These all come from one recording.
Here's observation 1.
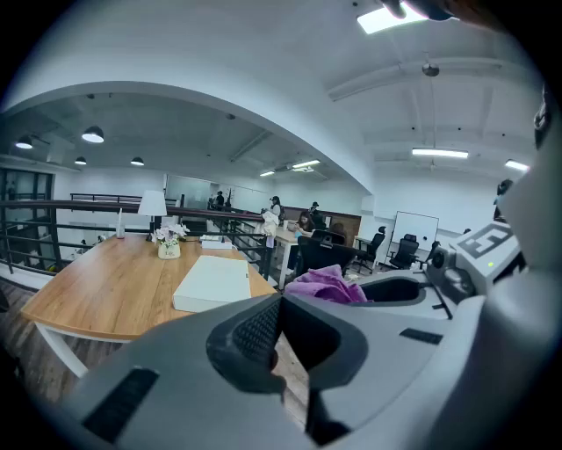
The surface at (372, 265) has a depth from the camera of 325 centimetres.
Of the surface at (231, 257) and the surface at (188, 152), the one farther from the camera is the surface at (188, 152).
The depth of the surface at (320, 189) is 501 centimetres.
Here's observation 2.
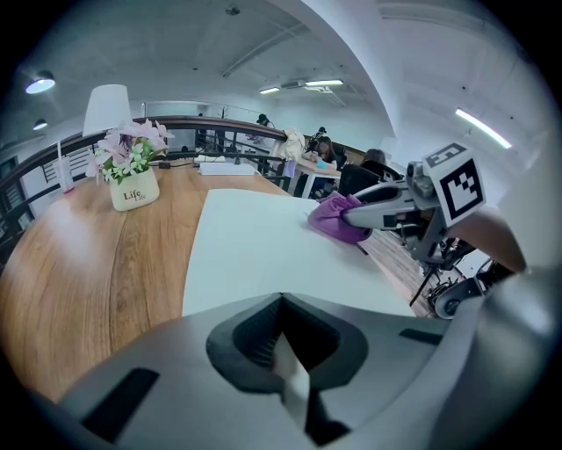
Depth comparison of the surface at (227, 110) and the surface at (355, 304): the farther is the surface at (227, 110).
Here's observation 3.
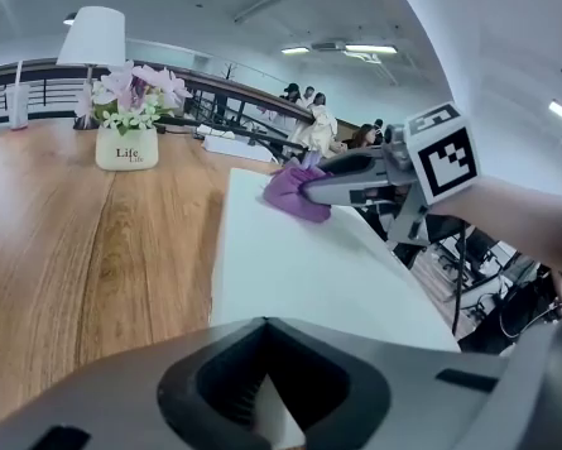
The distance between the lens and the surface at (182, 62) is 372 centimetres.
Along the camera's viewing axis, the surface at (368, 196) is 20 centimetres out.
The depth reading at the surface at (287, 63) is 442 centimetres.
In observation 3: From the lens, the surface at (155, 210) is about 24 centimetres away.
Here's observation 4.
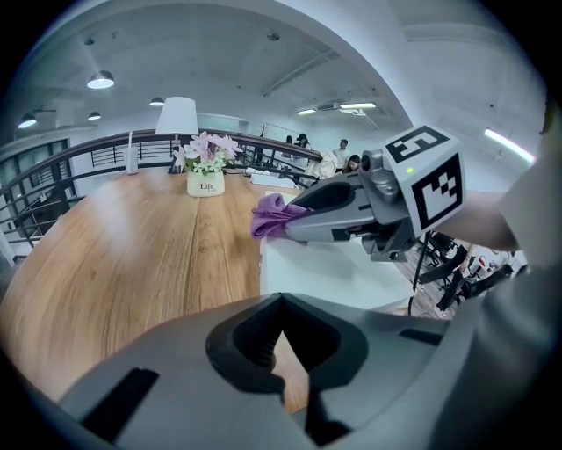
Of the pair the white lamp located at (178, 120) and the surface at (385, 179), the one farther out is the white lamp located at (178, 120).
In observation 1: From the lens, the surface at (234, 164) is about 562 centimetres away.
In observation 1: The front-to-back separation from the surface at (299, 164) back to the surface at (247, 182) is 138 centimetres.
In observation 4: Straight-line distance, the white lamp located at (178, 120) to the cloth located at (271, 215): 70 centimetres.
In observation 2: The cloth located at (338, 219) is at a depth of 20 centimetres.
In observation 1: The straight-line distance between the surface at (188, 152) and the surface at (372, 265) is 768 centimetres.
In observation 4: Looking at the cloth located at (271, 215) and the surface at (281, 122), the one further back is the surface at (281, 122).
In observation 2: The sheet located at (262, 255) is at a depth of 15 centimetres.
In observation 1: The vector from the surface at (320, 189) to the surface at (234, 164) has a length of 401 centimetres.
